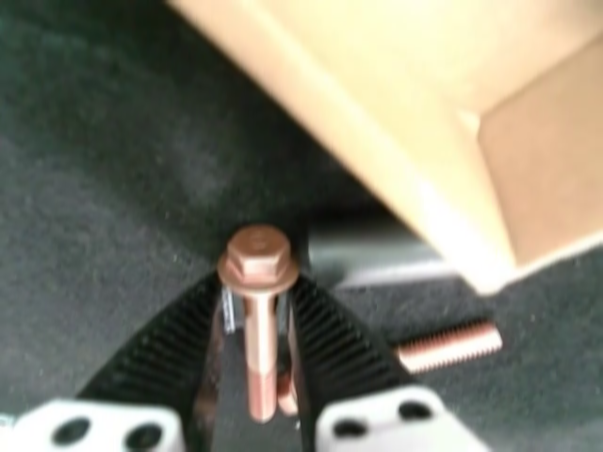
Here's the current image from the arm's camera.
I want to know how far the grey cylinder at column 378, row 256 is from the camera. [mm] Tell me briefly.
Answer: That's 98 mm.
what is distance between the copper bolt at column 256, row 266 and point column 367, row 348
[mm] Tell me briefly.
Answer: approx 31 mm
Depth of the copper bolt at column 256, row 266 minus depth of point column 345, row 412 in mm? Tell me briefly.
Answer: Roughly 25 mm farther from the camera.
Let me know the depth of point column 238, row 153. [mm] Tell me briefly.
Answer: Around 97 mm.
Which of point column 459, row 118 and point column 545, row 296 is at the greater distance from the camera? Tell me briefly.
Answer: Point column 545, row 296 is deeper.
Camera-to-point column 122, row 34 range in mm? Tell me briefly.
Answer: 86 mm.
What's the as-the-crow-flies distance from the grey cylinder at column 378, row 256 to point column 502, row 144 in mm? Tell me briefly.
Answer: Best guess: 35 mm.
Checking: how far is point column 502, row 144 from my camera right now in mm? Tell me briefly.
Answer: Point column 502, row 144 sits about 80 mm away.
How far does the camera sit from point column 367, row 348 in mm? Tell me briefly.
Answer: Maybe 90 mm.
